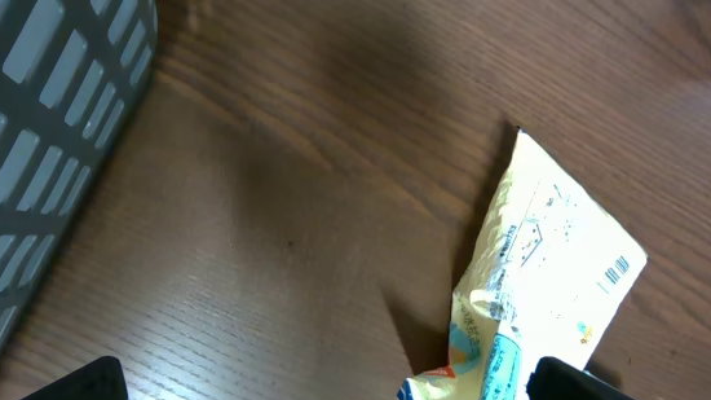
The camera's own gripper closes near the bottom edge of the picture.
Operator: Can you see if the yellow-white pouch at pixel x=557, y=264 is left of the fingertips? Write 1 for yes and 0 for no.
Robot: 0
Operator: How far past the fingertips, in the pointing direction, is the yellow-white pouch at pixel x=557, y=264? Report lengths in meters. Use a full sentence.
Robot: Measured along the approach axis, the fingertips are short of the yellow-white pouch at pixel x=557, y=264 by 0.144m.
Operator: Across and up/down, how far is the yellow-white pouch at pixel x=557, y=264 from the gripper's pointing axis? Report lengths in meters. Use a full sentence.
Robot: The sideways and vertical offset from the gripper's axis to the yellow-white pouch at pixel x=557, y=264 is 0.139m right and 0.054m down.
